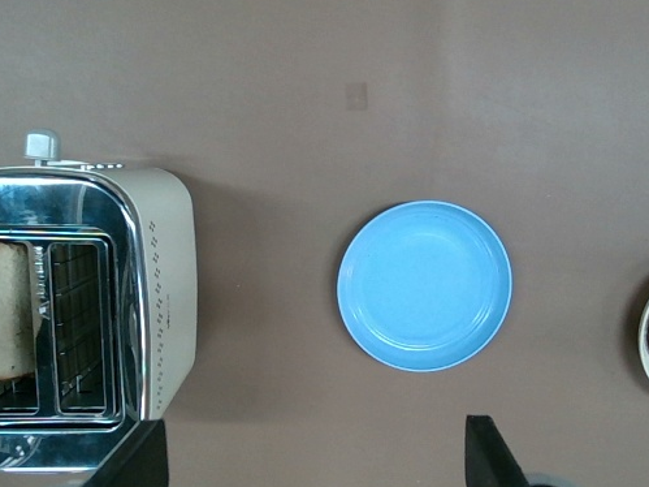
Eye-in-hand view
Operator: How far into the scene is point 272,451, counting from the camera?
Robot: ~622 mm.
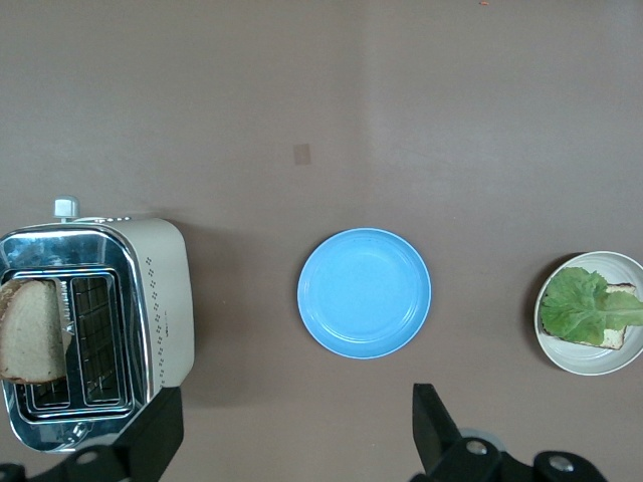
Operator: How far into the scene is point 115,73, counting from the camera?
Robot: ~546 mm.
